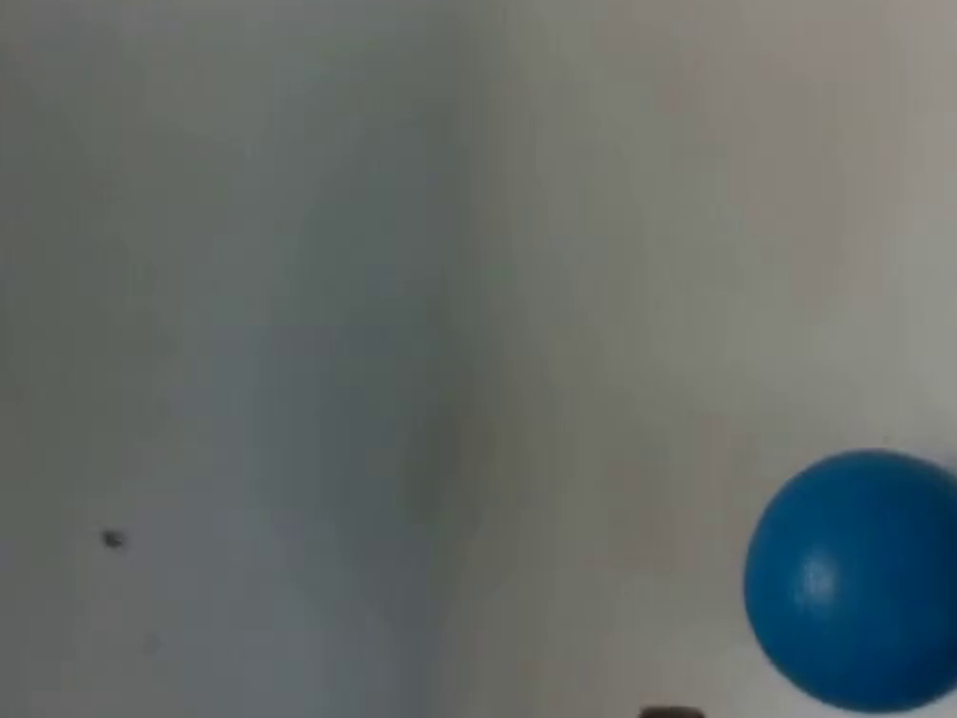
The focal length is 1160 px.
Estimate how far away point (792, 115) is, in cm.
21.8
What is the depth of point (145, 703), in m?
0.24
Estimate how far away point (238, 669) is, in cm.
23.5
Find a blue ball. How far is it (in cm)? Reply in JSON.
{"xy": [878, 570], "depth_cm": 18.2}
